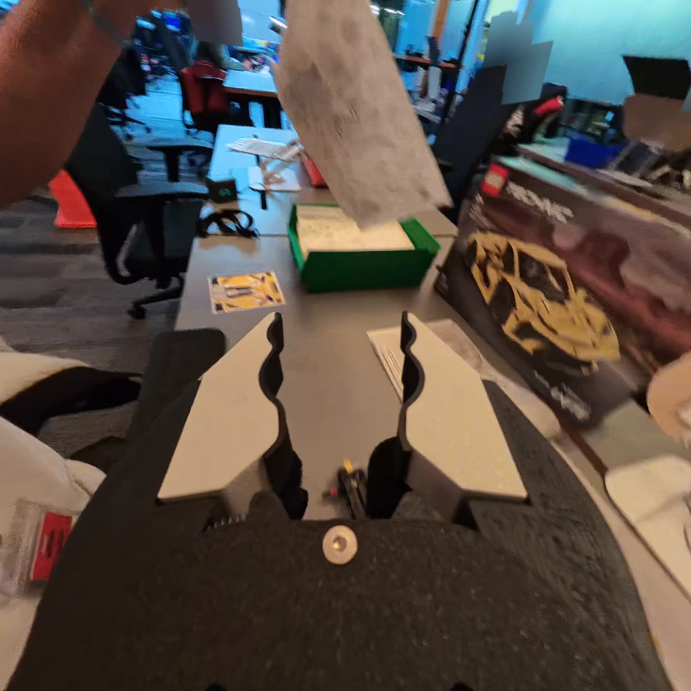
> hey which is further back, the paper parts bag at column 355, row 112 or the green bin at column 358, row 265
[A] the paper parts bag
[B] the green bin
B
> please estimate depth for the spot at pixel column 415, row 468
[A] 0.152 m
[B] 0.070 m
B
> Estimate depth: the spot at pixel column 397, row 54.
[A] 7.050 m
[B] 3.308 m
B
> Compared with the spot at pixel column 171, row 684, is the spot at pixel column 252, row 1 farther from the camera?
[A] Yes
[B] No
A
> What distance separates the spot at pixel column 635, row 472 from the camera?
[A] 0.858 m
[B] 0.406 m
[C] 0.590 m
B
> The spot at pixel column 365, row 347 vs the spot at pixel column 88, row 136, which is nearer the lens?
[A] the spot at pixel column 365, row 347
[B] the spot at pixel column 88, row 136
A
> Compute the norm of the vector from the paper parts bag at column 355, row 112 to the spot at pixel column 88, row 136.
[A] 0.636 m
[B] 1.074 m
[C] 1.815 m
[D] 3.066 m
B
